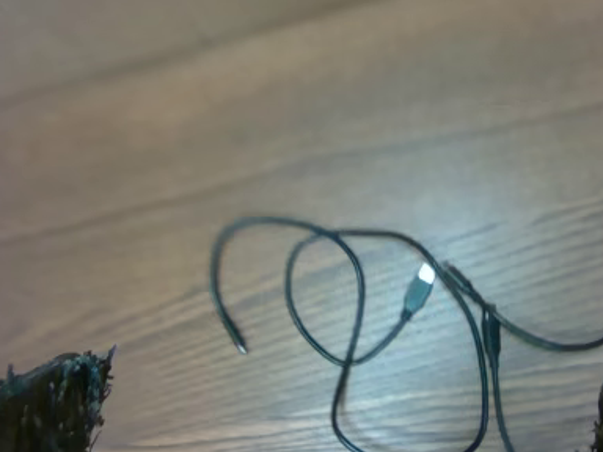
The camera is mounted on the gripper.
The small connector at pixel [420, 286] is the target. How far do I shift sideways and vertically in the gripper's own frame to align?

right 0.052 m, down 0.172 m

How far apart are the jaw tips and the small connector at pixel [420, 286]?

0.334 m

